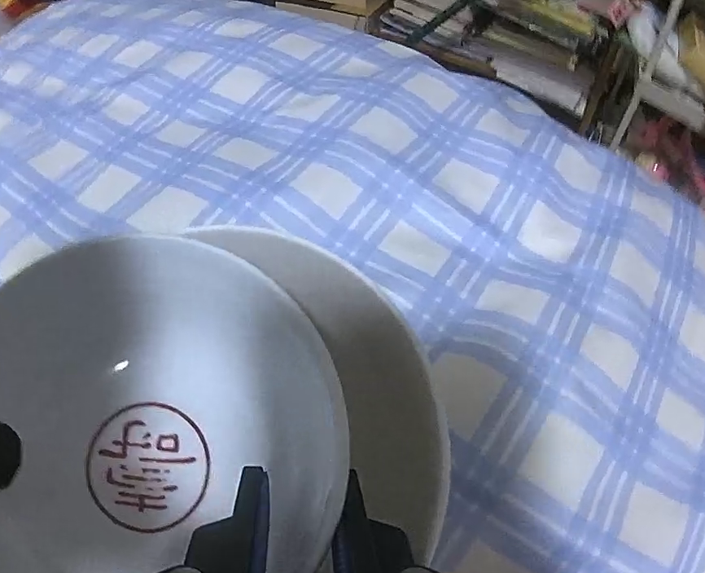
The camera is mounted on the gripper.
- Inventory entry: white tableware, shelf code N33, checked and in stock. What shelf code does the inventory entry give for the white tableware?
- The shelf code is N33.
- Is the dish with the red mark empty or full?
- Empty.
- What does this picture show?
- A view past dark gripper fingers of white dishware with a red circular mark on a blue and white checked cloth, with cluttered shelves behind.
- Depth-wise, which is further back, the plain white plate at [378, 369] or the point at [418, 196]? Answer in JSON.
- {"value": "point at [418, 196]"}
